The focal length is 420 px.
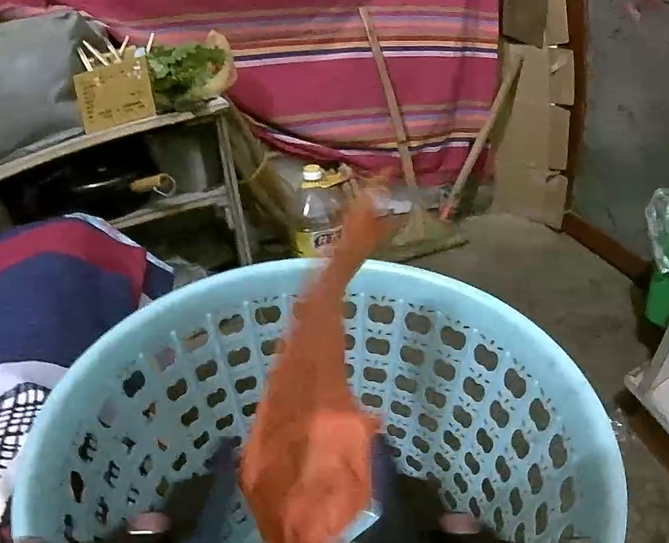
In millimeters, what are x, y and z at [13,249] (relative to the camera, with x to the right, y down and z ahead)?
(-339, -38, 348)

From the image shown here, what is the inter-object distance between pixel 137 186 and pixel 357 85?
0.79 metres

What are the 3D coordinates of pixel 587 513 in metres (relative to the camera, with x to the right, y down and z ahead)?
(0.102, 0.088, 0.119)

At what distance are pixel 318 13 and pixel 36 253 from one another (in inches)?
43.56

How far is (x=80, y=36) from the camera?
0.65 metres

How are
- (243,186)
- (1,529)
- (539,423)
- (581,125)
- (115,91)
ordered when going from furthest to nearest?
(581,125) > (243,186) > (115,91) > (539,423) > (1,529)

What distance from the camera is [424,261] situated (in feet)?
4.20

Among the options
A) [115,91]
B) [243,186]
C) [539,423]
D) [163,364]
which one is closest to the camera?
[539,423]

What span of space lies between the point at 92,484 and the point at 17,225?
37.33 inches

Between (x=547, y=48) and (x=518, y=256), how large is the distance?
0.80 m

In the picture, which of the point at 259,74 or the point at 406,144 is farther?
the point at 406,144

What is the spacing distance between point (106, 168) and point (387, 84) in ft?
2.87

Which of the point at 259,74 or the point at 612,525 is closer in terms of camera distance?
the point at 612,525

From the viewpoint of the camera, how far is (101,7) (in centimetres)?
83.1

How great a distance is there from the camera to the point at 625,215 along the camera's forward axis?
115.6cm

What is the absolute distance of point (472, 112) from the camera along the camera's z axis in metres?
1.38

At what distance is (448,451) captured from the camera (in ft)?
0.83

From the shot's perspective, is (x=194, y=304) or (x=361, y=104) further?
(x=361, y=104)

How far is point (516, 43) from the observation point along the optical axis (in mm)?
1287

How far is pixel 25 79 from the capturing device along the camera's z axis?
0.62 metres

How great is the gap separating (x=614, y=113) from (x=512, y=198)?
57.8 cm

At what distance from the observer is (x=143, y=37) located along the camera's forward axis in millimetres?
917

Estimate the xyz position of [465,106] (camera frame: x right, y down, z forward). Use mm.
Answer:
(469, -602, 1356)
